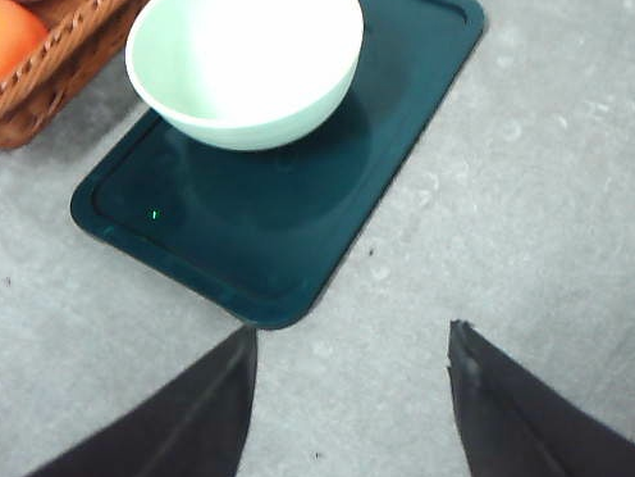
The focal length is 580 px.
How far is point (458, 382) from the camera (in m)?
0.111
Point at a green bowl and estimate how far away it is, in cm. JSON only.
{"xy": [243, 48], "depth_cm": 36.8}
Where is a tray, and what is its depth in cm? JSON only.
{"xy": [252, 230], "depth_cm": 32.9}
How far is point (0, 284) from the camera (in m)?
0.327
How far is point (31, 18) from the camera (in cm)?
35.7
